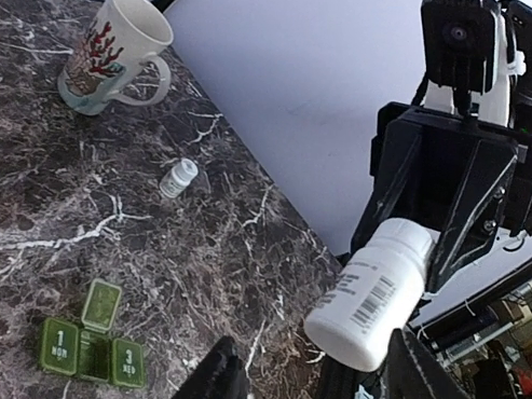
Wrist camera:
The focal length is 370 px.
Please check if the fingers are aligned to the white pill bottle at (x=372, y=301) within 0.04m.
Yep.
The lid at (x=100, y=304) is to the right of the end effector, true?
Nope.
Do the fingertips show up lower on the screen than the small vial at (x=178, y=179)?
Yep.
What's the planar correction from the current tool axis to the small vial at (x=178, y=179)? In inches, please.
6.4in to the left; 4.5in down.
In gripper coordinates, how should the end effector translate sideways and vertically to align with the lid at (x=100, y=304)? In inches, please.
6.6in to the left; 4.7in down.
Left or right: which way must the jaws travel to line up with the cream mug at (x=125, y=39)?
Left.
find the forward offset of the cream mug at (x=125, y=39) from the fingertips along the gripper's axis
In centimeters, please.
Approximately 29.3cm.
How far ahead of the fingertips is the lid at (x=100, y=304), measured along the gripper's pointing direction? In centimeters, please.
Approximately 11.2cm.
